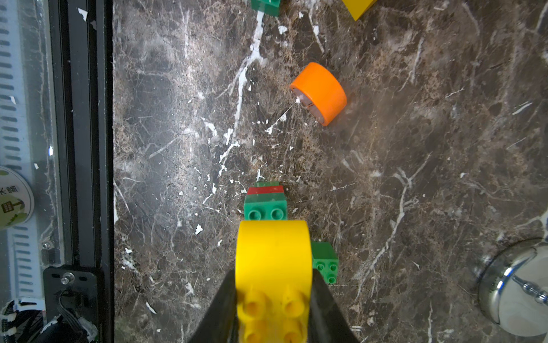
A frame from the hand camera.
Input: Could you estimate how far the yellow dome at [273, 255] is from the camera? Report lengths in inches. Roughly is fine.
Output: ~3in.
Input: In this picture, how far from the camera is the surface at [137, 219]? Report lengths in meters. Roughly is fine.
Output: ~0.26m.
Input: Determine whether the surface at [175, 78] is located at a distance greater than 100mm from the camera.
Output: Yes.
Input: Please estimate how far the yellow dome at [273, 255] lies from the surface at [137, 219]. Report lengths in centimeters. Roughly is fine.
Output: ~26cm.
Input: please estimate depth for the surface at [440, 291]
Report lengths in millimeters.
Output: ~297mm.
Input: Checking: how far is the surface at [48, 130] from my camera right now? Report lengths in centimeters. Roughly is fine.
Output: ~23cm.
